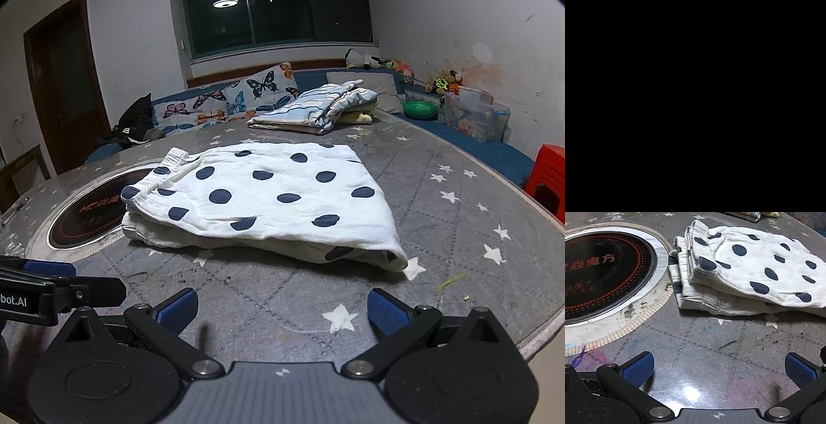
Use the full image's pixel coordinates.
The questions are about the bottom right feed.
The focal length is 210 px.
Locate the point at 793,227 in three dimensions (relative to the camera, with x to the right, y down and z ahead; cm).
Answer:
(26.6, -24.9, 47.8)

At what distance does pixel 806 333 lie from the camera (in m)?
0.21

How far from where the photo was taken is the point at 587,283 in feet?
0.80

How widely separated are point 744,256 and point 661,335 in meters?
0.14

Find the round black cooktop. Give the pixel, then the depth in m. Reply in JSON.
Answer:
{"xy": [581, 275], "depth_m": 0.251}

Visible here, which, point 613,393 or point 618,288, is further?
point 618,288

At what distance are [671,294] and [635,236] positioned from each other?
177 millimetres

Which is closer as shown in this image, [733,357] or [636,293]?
[733,357]

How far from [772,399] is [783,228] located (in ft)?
1.49

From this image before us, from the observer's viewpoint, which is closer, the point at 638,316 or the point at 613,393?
the point at 613,393

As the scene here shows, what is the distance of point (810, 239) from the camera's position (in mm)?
432

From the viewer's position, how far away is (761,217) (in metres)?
0.50

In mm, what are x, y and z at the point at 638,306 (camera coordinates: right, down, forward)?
(-63, -12, 220)

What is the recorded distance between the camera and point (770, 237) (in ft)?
0.96

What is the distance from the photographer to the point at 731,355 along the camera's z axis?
186 millimetres

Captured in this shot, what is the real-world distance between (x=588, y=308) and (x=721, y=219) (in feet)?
1.16

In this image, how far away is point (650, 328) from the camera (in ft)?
0.66

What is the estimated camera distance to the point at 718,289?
0.20 metres
